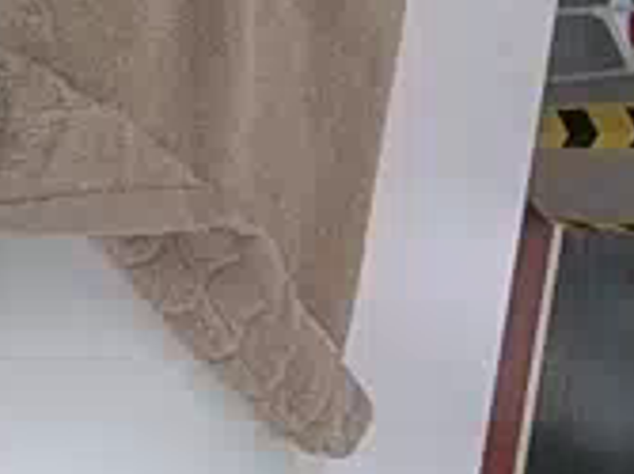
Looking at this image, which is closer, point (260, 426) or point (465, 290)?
point (260, 426)

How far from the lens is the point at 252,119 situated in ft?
1.102

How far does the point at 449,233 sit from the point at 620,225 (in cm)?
259.6

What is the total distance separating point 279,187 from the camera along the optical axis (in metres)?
0.359

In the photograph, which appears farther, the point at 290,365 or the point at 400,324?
the point at 400,324

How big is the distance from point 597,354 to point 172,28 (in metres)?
3.851

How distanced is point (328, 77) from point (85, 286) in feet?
0.511

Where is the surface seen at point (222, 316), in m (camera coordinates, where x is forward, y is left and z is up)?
(0.334, 0.039, -0.032)

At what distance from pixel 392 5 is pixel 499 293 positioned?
0.846 ft

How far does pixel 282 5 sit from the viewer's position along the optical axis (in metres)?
0.357

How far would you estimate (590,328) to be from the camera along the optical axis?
3.722 meters

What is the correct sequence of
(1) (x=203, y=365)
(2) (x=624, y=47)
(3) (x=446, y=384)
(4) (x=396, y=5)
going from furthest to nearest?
(2) (x=624, y=47), (3) (x=446, y=384), (4) (x=396, y=5), (1) (x=203, y=365)

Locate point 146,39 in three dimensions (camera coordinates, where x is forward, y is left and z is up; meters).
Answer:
(0.298, 0.063, 0.073)

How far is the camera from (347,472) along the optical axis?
44.2cm

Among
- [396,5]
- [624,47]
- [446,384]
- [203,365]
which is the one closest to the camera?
[203,365]

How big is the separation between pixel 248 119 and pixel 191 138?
0.091ft

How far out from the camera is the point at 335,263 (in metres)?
0.394

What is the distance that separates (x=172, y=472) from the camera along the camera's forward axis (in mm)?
334

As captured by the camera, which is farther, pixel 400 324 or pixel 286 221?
pixel 400 324

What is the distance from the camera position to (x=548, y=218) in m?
3.033

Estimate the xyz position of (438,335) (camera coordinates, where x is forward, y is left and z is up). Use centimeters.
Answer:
(52.4, -7.5, -6.2)

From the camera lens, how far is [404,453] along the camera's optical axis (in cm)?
49.2

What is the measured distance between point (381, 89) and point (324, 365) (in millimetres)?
140
